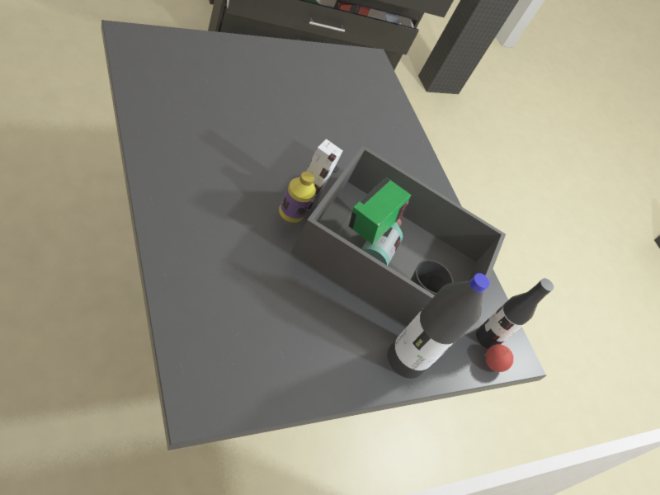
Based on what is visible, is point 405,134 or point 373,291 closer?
point 373,291

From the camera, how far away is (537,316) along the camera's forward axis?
8.335 ft

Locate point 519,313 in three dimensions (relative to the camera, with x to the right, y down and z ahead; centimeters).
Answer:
(39.5, 13.9, 129.7)

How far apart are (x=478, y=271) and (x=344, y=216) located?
0.342 meters

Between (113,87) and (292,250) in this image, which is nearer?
(292,250)

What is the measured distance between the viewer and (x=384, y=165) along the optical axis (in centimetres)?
148.2

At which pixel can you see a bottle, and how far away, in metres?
[512, 315], 1.306 metres

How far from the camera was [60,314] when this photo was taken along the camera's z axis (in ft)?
6.130

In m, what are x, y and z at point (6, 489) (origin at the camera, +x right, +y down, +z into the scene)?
(-0.812, 0.607, 1.558)

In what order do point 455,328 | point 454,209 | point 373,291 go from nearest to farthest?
point 455,328 < point 373,291 < point 454,209

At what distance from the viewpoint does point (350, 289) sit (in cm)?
137.0

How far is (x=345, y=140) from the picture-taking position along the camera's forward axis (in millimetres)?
1658

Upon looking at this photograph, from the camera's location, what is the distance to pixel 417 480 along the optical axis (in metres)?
1.944

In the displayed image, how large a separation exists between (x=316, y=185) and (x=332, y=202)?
0.340 feet

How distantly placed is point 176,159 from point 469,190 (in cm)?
175.5

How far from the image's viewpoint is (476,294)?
1087 millimetres

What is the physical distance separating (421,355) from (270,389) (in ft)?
0.987

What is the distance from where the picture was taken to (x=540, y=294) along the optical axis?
125.6cm
